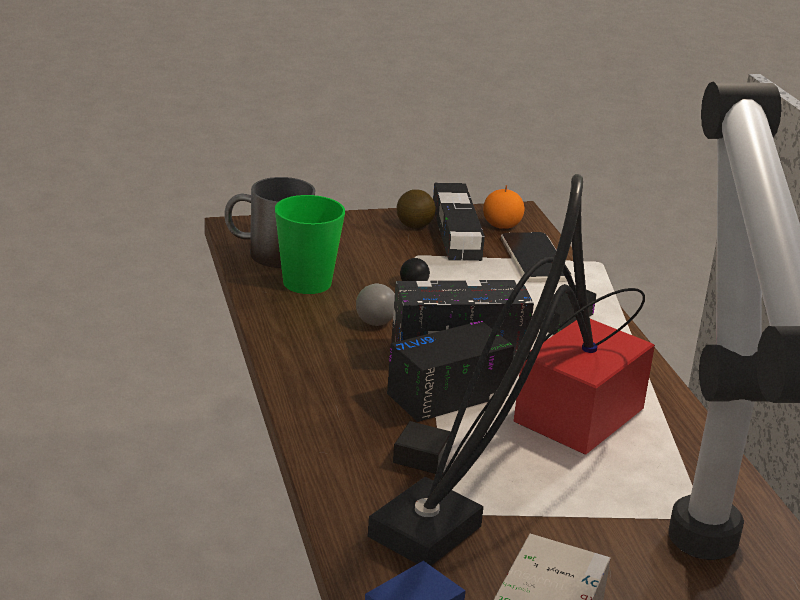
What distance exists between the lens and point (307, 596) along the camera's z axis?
2.51 m

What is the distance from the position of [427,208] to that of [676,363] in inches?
60.95

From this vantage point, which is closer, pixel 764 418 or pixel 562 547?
pixel 562 547

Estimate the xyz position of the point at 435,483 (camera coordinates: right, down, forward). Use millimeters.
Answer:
(35, 181, 1355)

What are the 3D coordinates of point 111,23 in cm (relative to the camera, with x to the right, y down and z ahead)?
(-114.3, -109.6, 544.1)

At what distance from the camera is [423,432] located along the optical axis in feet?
4.86

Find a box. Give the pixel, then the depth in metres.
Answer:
[458, 222], 1.935 metres

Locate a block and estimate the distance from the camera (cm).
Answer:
(420,447), 145.4 cm

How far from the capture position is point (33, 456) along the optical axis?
2.84 m

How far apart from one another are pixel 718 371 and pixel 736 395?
0.03 meters

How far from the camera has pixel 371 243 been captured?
1.95m

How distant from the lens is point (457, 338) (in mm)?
1581

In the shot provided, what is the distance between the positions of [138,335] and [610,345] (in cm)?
195.5

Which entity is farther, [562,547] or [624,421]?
[624,421]

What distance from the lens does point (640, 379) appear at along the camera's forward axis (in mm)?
1560

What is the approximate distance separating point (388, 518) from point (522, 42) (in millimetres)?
4448

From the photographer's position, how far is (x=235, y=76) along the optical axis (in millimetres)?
4984

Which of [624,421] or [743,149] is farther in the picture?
[624,421]

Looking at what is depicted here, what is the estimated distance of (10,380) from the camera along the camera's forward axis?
10.127ft
